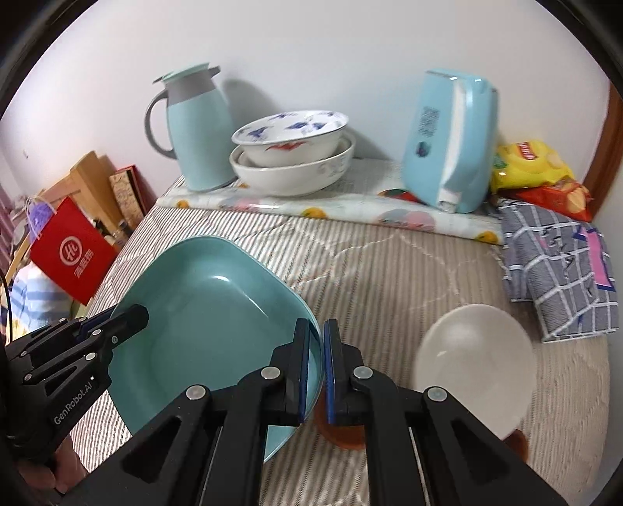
Guess how far the spot at (x=384, y=346) is from the lens.
0.224 m
Distance of the spot at (x=330, y=59) from the lens?
0.299 m
So how far away from us is the spot at (x=467, y=302) in this picture?
0.239 m
